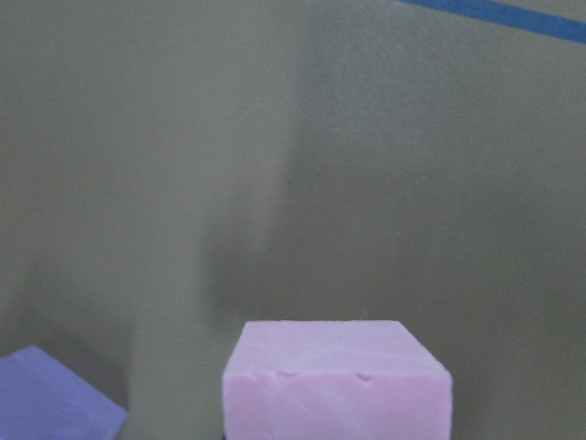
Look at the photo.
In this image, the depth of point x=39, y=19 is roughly 8.8 inches.
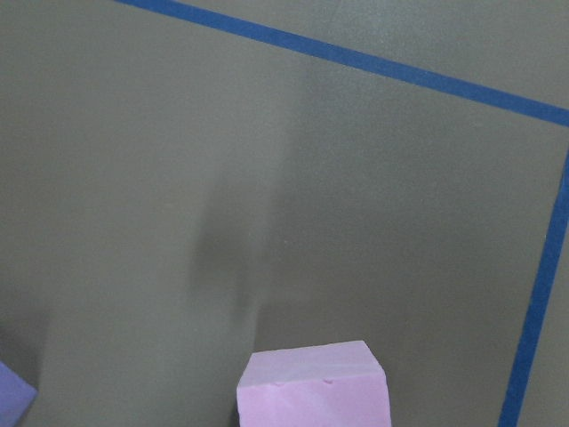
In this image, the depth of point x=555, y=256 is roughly 9.1 inches.
